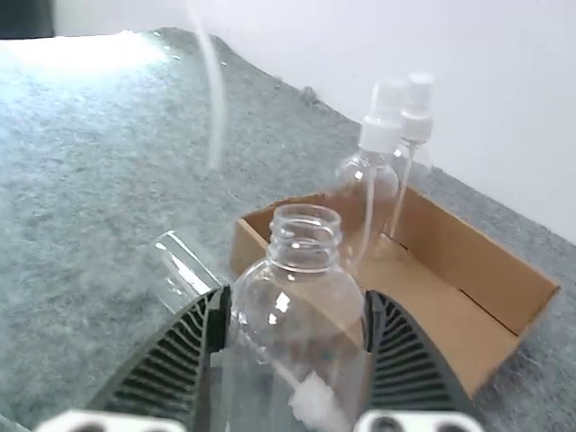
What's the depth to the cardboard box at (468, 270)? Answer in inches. 12.7 in
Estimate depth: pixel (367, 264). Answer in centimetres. 33.4 cm
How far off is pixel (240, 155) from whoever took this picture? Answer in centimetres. 42.3 cm
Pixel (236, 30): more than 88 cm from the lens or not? Nope
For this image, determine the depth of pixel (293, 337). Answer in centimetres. 11.2 cm
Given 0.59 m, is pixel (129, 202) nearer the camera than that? Yep
